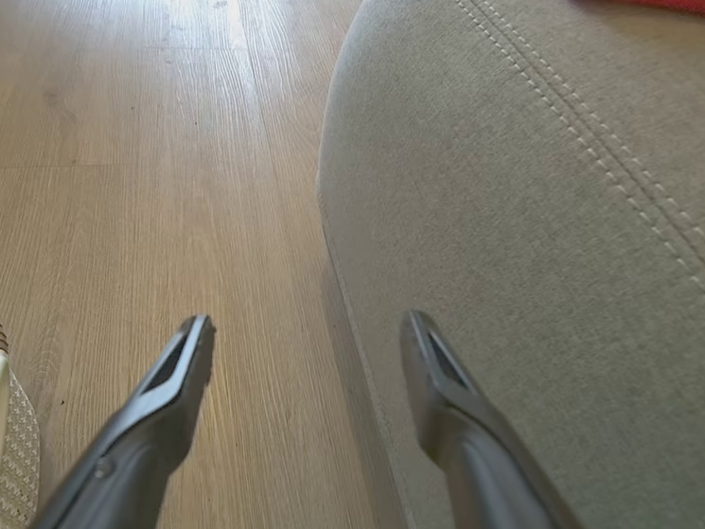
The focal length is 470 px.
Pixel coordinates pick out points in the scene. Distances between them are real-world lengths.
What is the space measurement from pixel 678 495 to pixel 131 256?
49.4cm

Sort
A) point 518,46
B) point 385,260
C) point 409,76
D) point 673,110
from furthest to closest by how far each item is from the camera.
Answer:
point 385,260 → point 409,76 → point 518,46 → point 673,110

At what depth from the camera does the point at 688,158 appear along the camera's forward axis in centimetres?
15.7

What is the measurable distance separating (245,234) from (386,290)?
294 millimetres

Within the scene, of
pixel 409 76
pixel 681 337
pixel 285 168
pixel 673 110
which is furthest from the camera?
pixel 285 168

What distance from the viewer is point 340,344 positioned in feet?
1.573

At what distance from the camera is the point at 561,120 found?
183 millimetres

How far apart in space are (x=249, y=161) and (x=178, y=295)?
229mm

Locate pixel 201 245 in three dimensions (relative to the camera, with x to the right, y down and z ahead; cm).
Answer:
(-17.2, -2.1, 52.2)

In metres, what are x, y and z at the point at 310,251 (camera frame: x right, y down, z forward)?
(-0.049, -0.015, 0.547)

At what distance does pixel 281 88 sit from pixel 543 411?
681mm

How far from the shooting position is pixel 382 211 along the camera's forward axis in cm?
29.1

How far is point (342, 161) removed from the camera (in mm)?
353

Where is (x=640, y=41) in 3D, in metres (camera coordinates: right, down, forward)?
(0.112, -0.088, 0.193)

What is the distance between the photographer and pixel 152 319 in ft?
1.496

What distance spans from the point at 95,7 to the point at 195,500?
34.48 inches

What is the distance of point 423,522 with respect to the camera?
0.881 ft

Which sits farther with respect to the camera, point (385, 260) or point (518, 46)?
point (385, 260)

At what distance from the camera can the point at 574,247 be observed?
6.69 inches

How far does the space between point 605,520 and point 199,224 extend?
1.580ft

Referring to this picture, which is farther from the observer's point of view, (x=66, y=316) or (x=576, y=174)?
(x=66, y=316)

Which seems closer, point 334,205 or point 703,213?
point 703,213

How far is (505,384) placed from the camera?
0.639ft
